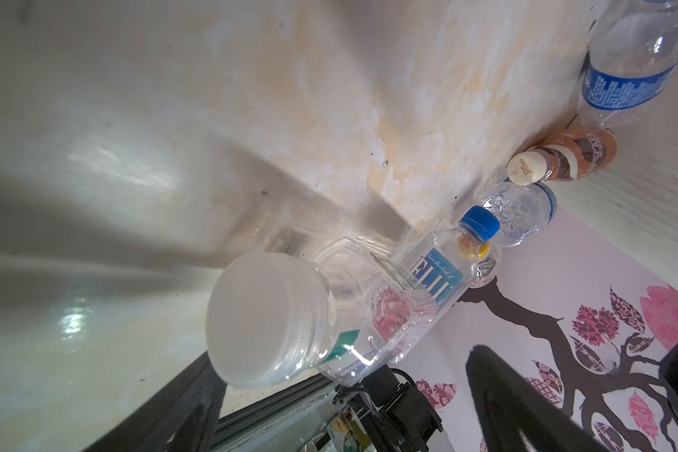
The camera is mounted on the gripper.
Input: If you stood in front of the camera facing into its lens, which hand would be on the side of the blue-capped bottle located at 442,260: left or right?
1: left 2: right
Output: 1
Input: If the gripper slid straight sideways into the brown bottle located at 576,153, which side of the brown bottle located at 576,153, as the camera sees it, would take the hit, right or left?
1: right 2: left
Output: 2
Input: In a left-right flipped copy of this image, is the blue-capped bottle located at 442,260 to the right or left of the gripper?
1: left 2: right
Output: 1
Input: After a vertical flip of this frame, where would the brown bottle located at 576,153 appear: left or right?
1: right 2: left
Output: 1
